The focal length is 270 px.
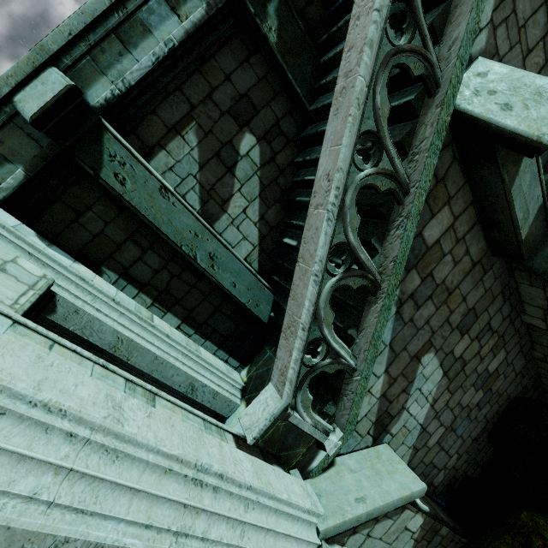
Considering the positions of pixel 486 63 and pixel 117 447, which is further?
pixel 486 63

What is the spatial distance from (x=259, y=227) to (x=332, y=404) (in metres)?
3.26

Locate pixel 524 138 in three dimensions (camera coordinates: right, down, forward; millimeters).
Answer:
(2412, -1307, 2639)

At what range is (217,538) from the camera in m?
2.18

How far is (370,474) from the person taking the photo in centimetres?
385

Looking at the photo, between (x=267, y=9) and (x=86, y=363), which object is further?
(x=267, y=9)

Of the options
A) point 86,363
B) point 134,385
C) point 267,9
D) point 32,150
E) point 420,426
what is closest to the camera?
point 86,363

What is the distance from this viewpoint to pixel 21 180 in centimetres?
350

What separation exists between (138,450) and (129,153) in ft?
12.1

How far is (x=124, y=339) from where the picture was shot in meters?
3.89

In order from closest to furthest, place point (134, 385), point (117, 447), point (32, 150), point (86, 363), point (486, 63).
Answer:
1. point (117, 447)
2. point (86, 363)
3. point (134, 385)
4. point (486, 63)
5. point (32, 150)

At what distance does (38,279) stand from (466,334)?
616cm

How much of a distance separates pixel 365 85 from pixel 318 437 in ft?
13.0

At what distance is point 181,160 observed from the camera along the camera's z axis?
439 centimetres

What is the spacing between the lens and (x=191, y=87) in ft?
13.7

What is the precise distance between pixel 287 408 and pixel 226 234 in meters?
3.12

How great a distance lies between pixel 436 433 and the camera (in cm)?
514

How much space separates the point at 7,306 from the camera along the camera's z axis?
2.44m

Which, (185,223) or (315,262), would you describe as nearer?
(315,262)

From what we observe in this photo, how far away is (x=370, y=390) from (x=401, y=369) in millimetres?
595

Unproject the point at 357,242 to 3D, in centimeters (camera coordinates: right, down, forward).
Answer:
(92, -34, 301)

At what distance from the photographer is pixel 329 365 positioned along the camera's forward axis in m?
3.36

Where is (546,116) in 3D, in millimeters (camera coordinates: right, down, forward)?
(2617, -1508, 2629)
